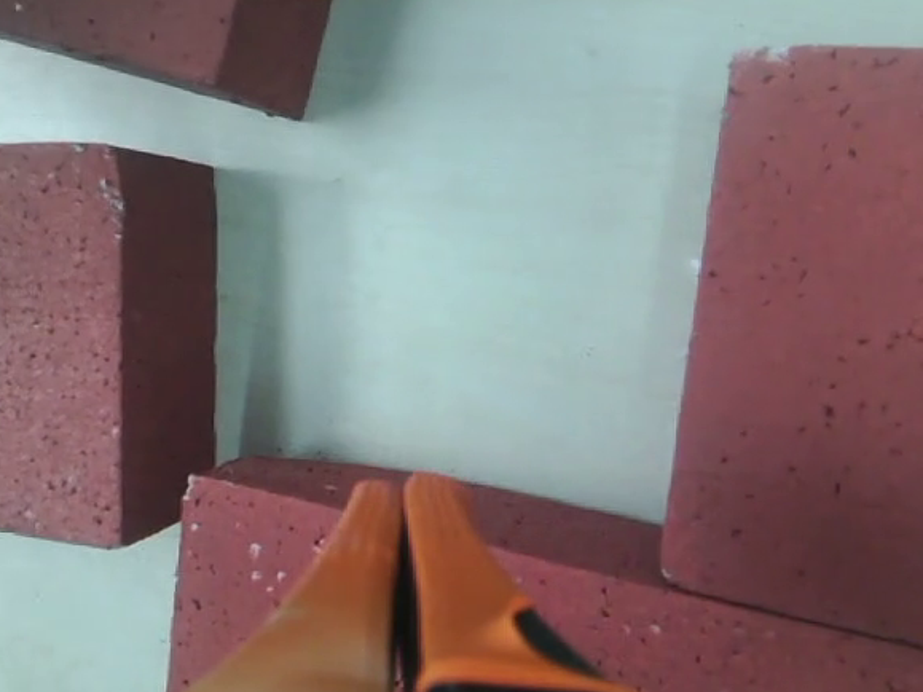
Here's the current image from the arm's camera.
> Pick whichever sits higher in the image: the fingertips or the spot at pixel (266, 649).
In the image, the fingertips appear higher than the spot at pixel (266, 649).
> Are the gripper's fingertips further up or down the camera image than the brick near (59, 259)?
The gripper's fingertips are further down in the camera image.
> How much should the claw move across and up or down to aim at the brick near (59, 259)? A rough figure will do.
The gripper is lined up with the brick near (59, 259) once it moves 4 in left and 0 in up.
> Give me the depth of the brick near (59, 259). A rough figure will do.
The estimated depth of the brick near (59, 259) from the camera is 9 in.
